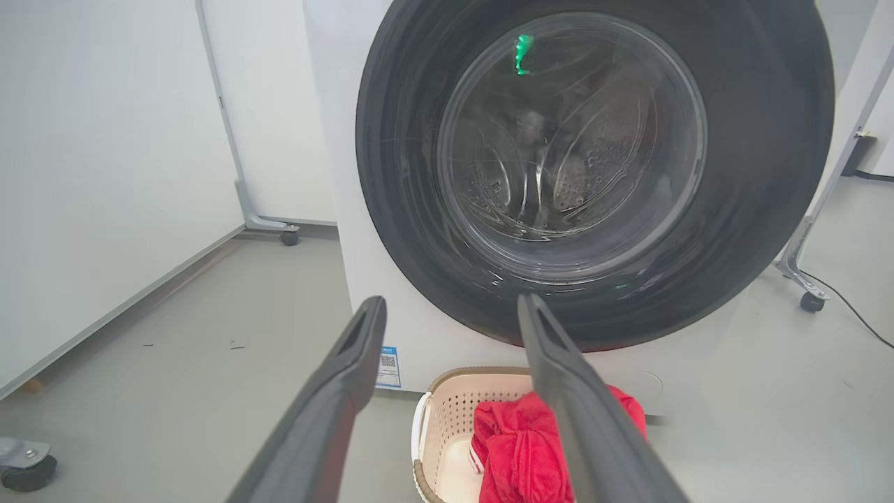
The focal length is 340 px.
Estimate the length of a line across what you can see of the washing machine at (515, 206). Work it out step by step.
Physical size: about 48.3 cm
Opposite edges: (336, 206), (807, 206)
Apparent size = 807 - 336 = 471 px
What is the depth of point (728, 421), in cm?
58.8
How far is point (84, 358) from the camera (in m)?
0.68
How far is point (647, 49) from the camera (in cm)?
31.5
